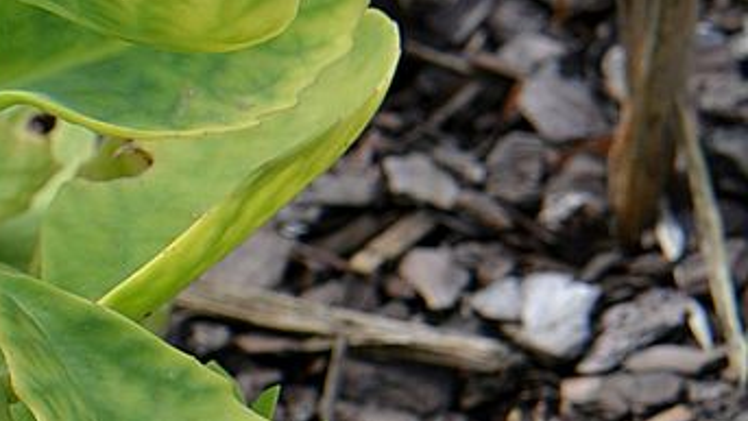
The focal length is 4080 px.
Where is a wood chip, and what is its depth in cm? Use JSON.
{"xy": [343, 326], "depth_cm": 84.5}
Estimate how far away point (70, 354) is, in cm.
64.8
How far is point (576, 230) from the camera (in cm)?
86.5
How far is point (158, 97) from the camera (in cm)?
67.1
